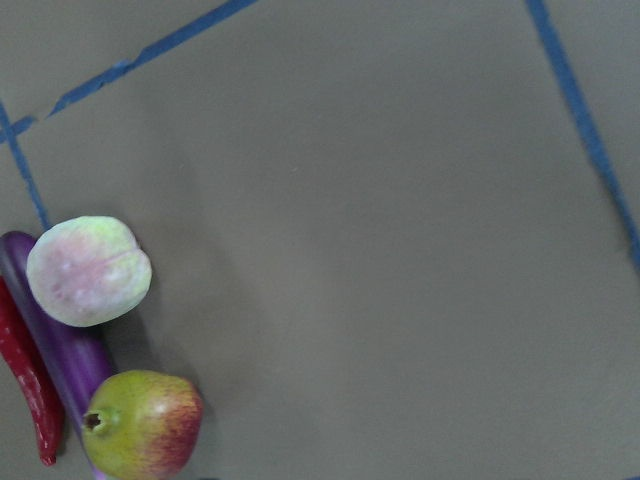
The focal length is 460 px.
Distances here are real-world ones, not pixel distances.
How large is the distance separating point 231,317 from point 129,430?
3.97 inches

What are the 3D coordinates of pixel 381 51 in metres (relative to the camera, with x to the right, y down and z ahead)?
(0.040, -0.124, 0.307)

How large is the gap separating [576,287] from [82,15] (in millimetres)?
407

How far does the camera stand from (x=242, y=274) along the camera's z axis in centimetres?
34.7

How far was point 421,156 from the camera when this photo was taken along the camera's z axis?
30.9 centimetres

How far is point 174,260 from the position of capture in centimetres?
35.9

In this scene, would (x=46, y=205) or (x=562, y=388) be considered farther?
(x=46, y=205)

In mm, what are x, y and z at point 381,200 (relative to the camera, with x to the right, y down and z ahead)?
(41, -26, 318)

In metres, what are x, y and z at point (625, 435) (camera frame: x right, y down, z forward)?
(0.197, 0.127, 0.297)

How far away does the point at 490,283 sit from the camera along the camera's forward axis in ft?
1.007

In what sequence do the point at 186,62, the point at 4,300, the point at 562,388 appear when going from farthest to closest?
1. the point at 4,300
2. the point at 186,62
3. the point at 562,388

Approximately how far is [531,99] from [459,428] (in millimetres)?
225

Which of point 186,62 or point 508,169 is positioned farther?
point 186,62

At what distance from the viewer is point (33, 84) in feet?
1.219

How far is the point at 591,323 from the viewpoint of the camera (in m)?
0.295

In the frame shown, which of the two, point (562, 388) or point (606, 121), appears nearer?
point (606, 121)

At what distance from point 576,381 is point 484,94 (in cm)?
19.6

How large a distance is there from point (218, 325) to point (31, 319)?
5.54 inches

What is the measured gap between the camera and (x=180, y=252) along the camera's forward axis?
35.7 cm

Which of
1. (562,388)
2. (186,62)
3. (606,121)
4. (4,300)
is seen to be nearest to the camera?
(606,121)

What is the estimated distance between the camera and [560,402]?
0.999 feet

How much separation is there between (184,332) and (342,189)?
0.168 metres

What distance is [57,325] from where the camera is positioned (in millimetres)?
346
